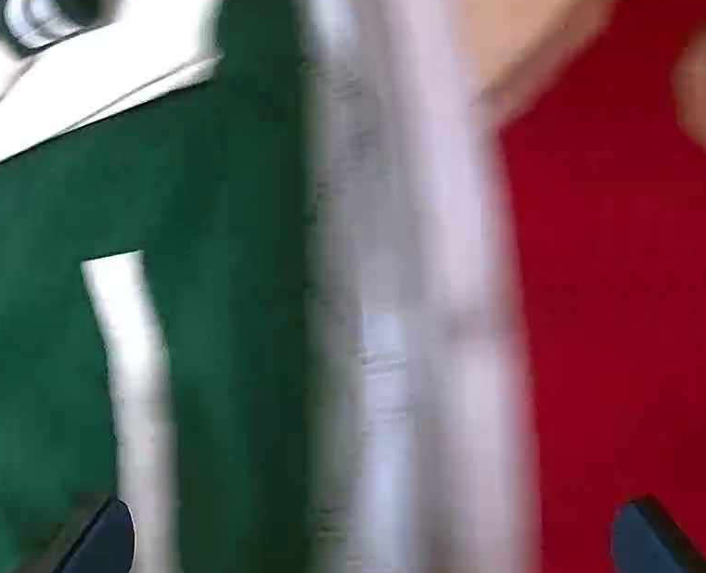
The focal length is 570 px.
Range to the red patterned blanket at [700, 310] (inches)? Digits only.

6.5

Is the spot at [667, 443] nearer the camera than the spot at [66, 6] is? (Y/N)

Y

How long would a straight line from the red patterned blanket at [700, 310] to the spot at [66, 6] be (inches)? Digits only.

11.5

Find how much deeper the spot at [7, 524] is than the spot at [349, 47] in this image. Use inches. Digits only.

4.2

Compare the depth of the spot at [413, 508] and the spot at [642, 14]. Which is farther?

spot at [413, 508]

